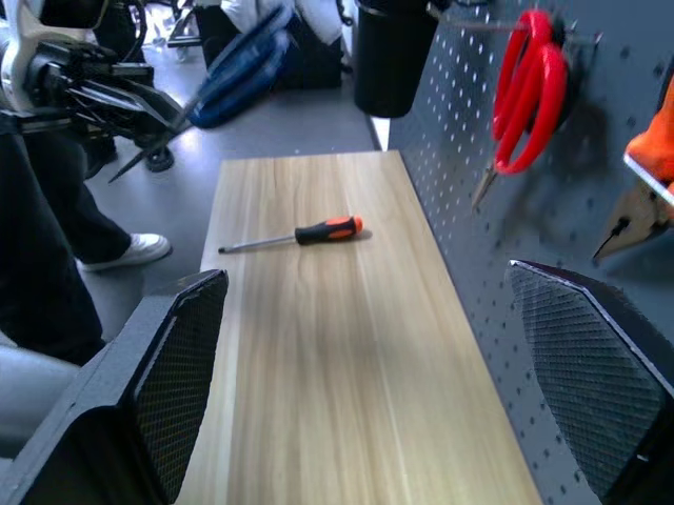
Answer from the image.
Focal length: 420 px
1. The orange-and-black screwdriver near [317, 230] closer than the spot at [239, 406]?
No.
